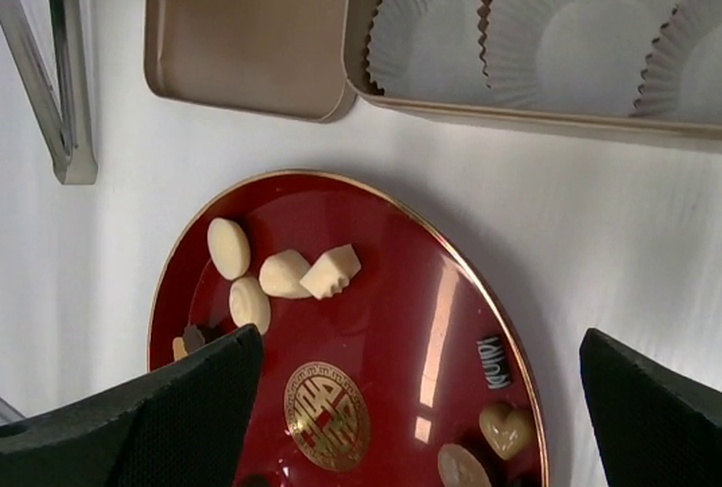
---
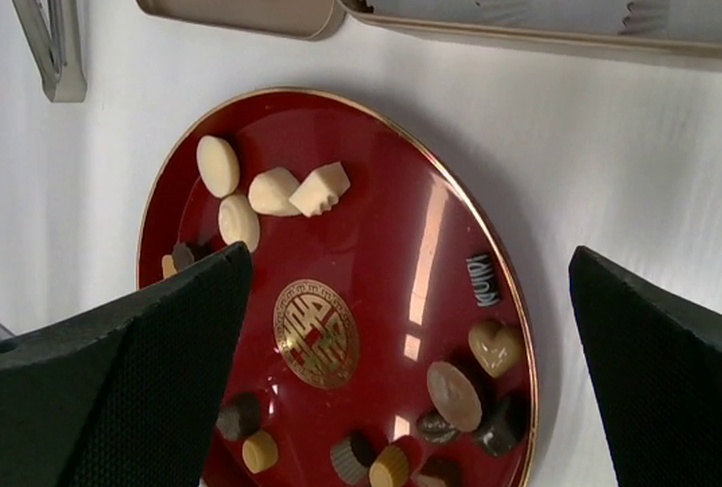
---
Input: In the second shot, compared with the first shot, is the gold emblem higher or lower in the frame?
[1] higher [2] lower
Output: [1] higher
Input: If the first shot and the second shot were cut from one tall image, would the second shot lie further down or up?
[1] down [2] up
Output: [1] down
